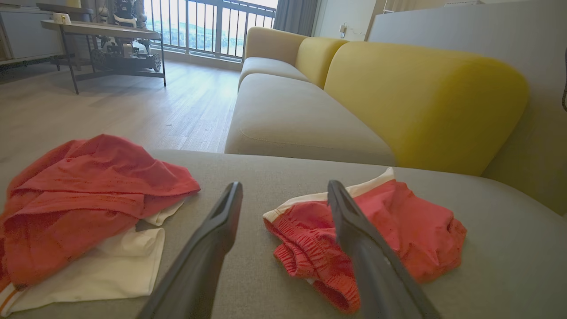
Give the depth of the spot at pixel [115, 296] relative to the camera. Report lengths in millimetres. 191 mm
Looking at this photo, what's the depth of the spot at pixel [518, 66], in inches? 26.6 in
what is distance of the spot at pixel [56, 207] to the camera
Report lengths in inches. 7.9 in
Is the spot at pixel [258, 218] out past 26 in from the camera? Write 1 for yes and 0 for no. 0
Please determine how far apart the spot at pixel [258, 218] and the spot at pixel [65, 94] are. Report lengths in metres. 1.933 m
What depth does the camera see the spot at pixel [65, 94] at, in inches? 57.0 in
